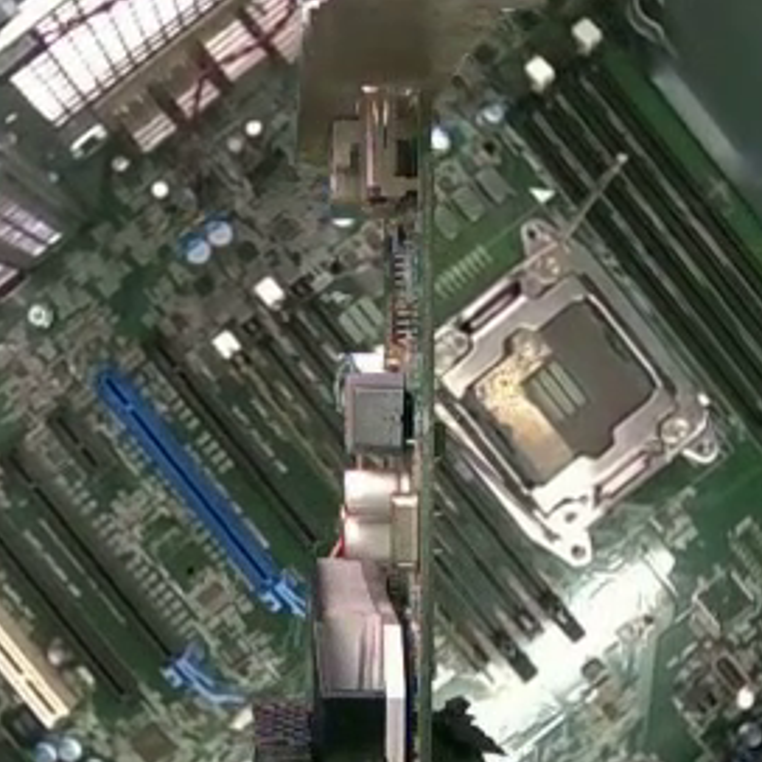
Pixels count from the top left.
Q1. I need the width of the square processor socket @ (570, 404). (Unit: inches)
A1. 2.9

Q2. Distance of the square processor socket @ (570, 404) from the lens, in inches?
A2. 14.7

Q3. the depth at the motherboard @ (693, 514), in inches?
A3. 14.7

